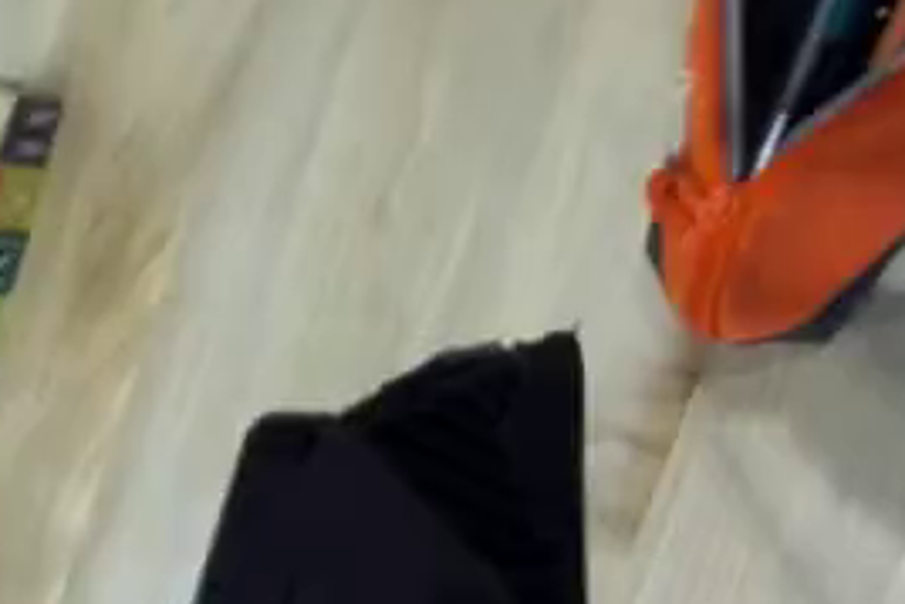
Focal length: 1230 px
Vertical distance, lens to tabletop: 18 inches
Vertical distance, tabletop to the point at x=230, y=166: 0 inches
